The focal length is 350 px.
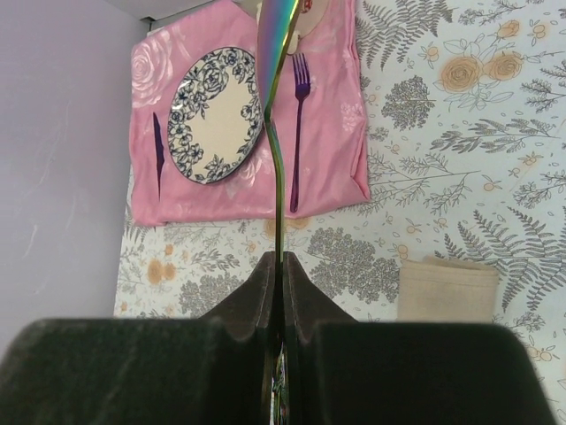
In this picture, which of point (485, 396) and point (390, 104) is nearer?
point (485, 396)

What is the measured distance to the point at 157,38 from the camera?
624mm

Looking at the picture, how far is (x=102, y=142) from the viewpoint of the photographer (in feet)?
2.273

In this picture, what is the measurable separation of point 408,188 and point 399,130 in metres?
0.069

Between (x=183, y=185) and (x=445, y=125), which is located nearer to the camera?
(x=445, y=125)

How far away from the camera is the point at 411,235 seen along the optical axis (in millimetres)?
388

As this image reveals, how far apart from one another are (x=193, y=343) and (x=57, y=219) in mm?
732

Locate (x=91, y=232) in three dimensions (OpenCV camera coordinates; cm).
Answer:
(-38.4, 3.2, 69.1)

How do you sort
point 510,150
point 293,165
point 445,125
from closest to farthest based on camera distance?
point 510,150 < point 445,125 < point 293,165

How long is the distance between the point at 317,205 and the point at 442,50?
227mm

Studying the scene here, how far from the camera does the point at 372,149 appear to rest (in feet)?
1.381

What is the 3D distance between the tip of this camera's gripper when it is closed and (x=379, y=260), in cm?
28.2

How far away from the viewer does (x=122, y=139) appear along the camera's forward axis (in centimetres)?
72.6

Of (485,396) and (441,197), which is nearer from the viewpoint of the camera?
(485,396)

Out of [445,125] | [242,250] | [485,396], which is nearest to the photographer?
[485,396]

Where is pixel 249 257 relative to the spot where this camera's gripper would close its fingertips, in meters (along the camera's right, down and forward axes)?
(-0.048, 0.041, 0.364)

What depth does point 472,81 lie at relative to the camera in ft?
1.196

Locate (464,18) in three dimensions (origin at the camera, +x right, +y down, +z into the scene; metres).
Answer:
(0.198, -0.216, 0.374)

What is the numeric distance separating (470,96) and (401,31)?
12.0 centimetres

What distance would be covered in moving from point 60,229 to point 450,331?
0.749 m

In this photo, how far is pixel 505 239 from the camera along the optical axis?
0.338 meters

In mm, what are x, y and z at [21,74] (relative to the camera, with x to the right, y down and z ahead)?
(-440, -238, 578)

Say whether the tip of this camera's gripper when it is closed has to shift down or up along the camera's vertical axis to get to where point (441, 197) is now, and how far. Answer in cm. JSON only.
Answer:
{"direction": "up", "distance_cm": 4.0}

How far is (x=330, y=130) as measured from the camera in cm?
44.6

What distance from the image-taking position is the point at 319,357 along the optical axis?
0.036 m

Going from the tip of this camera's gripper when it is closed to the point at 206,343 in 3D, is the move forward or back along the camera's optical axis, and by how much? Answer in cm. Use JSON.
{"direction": "back", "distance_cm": 11.6}

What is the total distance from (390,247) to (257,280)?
0.320 metres
